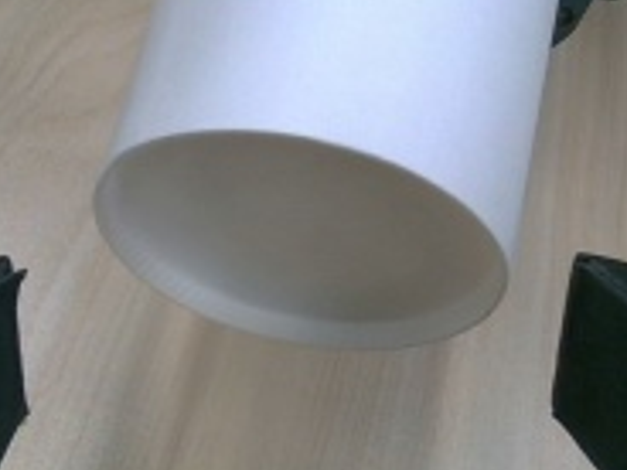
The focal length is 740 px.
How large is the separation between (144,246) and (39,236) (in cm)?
8.7

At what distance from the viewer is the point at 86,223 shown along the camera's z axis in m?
0.182

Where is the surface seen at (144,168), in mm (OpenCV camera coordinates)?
(-21, -8, 89)

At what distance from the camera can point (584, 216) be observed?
0.761ft

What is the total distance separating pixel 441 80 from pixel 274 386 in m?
0.106

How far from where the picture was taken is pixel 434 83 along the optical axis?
0.087 m

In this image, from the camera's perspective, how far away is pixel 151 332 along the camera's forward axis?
0.173 m

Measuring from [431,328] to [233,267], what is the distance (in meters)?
0.029

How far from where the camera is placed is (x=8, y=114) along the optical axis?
190 mm

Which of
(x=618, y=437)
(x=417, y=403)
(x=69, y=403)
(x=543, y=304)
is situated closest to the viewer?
(x=618, y=437)

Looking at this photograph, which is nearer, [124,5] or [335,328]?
[335,328]

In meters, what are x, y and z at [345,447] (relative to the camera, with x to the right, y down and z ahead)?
(0.007, 0.050, 0.173)

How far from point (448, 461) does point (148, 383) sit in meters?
0.073

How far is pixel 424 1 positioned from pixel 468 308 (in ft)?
0.128

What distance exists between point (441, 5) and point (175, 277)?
0.167ft

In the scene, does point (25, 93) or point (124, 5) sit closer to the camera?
point (25, 93)

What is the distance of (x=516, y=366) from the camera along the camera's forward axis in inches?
7.79

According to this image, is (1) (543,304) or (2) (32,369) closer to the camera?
(2) (32,369)

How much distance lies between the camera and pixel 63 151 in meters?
0.190

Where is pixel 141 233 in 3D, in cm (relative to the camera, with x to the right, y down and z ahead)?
(-2.4, 0.0, 9.9)

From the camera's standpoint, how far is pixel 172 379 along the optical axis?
0.168 meters

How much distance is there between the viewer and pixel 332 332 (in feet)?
0.371

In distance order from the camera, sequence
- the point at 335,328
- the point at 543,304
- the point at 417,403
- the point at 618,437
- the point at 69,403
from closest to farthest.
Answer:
the point at 618,437
the point at 335,328
the point at 69,403
the point at 417,403
the point at 543,304
